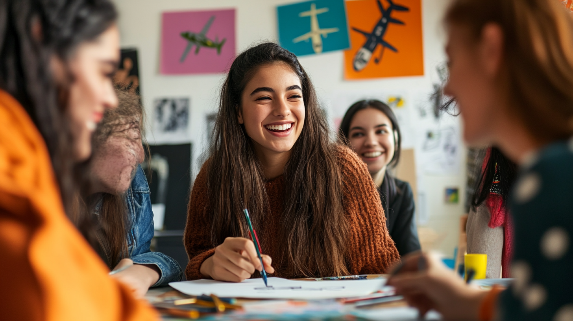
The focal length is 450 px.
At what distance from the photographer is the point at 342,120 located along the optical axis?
81.7 inches

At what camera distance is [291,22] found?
8.75 feet

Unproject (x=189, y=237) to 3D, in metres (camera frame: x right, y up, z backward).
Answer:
(-0.26, -0.21, -1.22)

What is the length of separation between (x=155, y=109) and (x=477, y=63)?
242 cm

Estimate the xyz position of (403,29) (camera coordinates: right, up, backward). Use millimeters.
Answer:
(683, 761, -2643)

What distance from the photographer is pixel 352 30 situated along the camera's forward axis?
265 centimetres

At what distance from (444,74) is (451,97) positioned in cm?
160

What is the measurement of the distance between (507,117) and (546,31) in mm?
93

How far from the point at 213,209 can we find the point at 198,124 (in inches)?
60.5

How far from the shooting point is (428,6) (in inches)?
104

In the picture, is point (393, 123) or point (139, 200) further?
point (393, 123)

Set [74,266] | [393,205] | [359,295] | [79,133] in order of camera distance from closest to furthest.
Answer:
[74,266]
[79,133]
[359,295]
[393,205]

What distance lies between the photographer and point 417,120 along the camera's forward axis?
2.64 m

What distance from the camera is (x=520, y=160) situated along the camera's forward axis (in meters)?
0.49

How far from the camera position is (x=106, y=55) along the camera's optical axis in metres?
0.54

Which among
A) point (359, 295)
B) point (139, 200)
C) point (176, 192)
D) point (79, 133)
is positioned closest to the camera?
point (79, 133)

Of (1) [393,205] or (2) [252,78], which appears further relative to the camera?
(1) [393,205]

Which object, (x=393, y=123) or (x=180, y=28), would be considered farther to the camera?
(x=180, y=28)

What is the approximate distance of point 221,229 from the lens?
47.1 inches

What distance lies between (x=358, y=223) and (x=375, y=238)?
6 cm

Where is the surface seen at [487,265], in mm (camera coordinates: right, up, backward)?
(550, -287, -1243)

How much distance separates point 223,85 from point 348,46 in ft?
4.62

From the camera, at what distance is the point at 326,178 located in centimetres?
125
